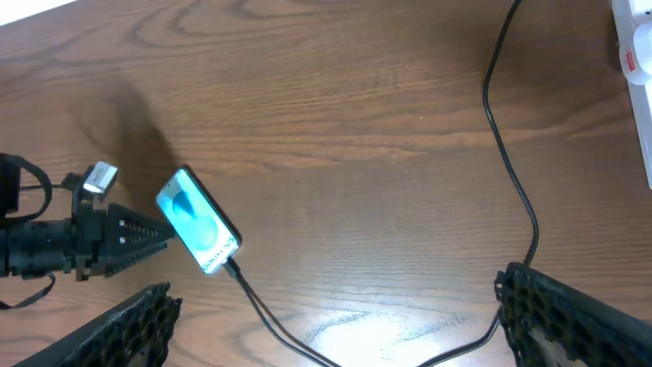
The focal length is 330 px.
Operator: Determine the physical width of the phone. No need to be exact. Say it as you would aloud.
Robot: seventy-one millimetres
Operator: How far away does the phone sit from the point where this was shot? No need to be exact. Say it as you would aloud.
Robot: four hundred forty-nine millimetres
